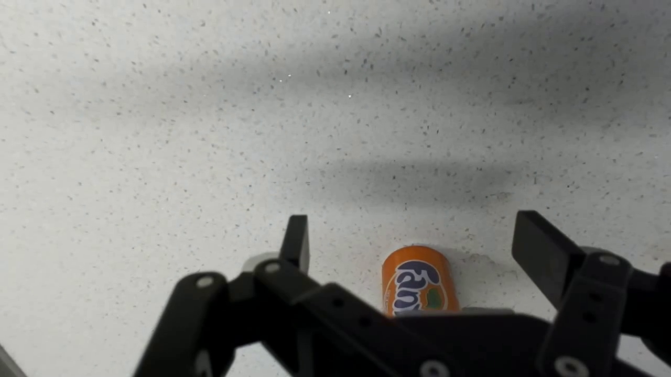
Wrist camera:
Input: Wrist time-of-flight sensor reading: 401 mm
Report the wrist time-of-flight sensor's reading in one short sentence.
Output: The wrist time-of-flight sensor reads 401 mm.
Input: The can at (417, 280) is further than the spot at pixel (537, 23) by how much?
Output: 5.6 cm.
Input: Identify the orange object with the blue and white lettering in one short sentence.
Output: It is a Fanta can.
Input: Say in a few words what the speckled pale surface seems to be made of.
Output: Speckled stone or laminate
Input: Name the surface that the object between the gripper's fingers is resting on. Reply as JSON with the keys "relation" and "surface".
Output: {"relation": "on", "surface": "speckled pale countertop"}
